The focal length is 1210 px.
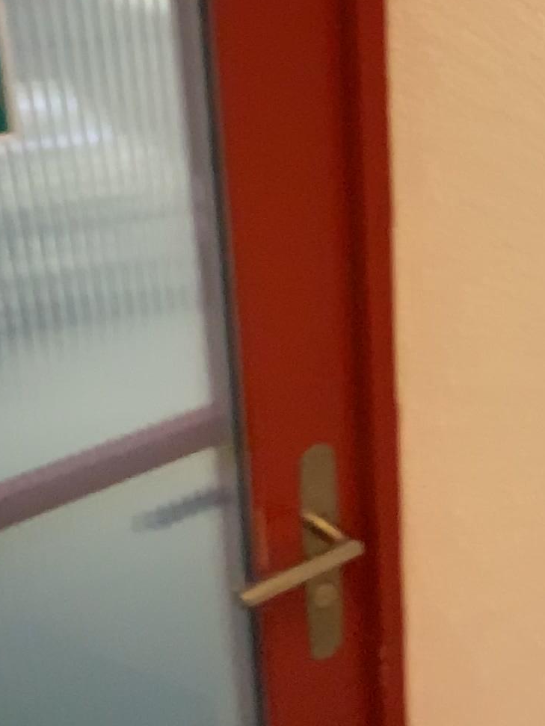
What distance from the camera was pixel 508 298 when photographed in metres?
0.92

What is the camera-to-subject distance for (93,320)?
2.25 meters

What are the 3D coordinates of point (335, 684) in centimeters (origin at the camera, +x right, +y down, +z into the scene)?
(6, 32, 124)

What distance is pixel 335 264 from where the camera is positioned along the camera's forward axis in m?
1.04

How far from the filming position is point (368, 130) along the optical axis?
3.27 feet

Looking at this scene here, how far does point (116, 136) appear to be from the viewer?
2057mm

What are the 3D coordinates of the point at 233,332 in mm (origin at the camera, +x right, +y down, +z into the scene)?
(-32, -26, 1019)

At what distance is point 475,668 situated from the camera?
1129 millimetres

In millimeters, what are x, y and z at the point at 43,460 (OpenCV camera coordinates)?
(-440, 185, 2401)

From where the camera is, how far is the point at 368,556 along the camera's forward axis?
3.88 ft

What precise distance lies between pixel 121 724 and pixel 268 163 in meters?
0.55

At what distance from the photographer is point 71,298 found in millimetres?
2261

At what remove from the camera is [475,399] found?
100 cm
